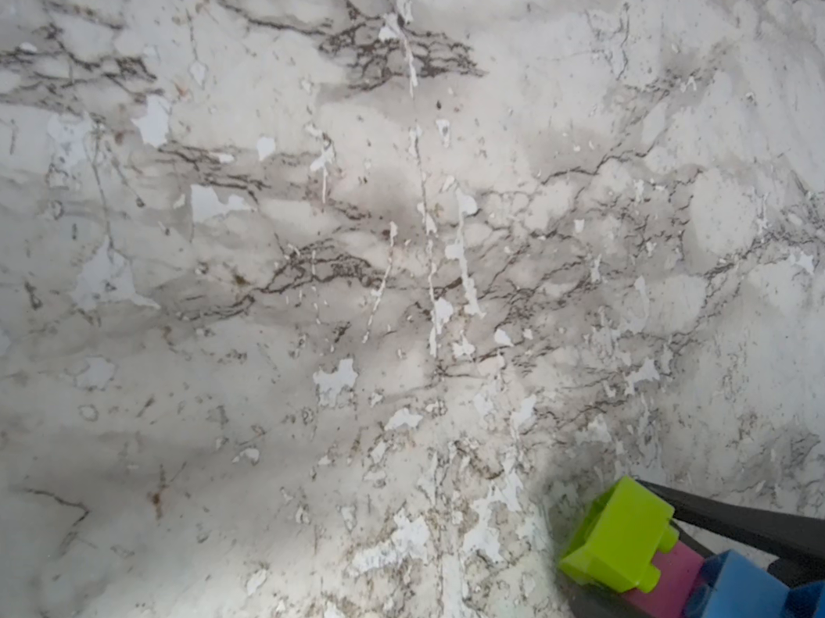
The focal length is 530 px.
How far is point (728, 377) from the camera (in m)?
0.272
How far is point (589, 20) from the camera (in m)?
0.231
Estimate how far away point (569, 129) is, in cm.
22.1
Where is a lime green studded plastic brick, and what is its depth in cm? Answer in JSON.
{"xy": [624, 533], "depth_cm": 17.9}
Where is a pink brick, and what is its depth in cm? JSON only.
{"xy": [681, 562], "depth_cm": 18.1}
